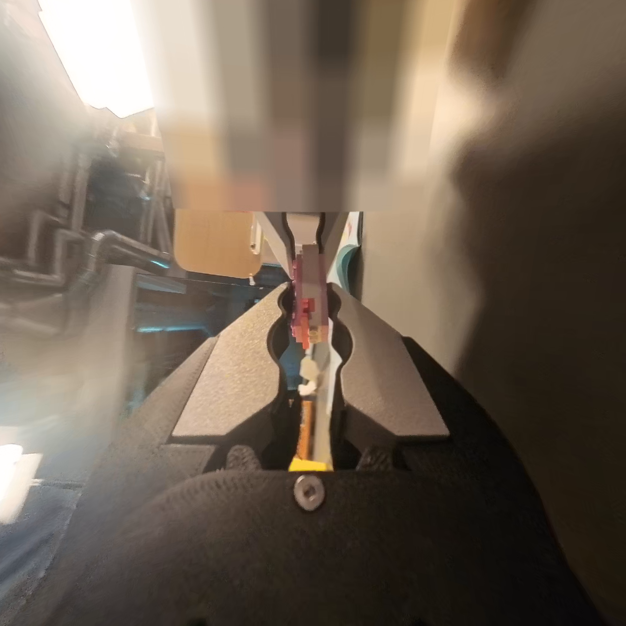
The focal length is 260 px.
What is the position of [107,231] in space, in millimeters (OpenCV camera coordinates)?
(-2061, -817, 2637)

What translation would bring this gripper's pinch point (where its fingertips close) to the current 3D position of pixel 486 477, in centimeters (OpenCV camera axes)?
(3.7, 5.0, -9.6)

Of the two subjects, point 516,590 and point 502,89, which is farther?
point 502,89

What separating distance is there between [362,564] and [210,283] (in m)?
5.096

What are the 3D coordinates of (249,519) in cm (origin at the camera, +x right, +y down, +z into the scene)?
(-1.1, 3.6, 4.6)

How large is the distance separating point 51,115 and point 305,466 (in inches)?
144.02

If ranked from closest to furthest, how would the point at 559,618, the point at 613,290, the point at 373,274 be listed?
the point at 559,618
the point at 613,290
the point at 373,274

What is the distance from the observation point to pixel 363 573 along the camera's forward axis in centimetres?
4.1

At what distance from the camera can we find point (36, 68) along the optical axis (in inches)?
85.42

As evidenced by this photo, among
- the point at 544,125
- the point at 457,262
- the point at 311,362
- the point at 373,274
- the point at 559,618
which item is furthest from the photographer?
the point at 311,362

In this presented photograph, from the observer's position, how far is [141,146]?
2.786m

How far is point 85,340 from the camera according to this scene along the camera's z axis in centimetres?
271.4

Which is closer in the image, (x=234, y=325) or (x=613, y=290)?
(x=613, y=290)

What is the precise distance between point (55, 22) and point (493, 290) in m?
1.011

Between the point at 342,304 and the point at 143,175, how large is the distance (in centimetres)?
403.0

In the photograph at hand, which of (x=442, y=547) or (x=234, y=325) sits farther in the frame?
(x=234, y=325)

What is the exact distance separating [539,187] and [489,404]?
71 mm

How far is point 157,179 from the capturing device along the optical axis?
10.428 feet

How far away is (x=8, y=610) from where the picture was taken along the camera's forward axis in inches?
92.53

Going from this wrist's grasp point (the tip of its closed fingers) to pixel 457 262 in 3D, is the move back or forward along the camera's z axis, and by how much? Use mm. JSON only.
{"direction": "back", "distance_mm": 35}

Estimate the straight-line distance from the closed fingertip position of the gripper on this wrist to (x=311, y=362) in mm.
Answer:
316

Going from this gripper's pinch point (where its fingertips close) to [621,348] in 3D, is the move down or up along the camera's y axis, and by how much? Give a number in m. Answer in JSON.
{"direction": "down", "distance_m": 0.023}

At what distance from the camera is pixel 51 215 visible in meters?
2.492

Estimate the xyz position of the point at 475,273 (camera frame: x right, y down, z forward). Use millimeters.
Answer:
(65, -16, 105)

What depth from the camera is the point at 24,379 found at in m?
2.103

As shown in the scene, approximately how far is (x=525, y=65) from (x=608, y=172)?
0.196ft

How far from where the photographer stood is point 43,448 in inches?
103.95
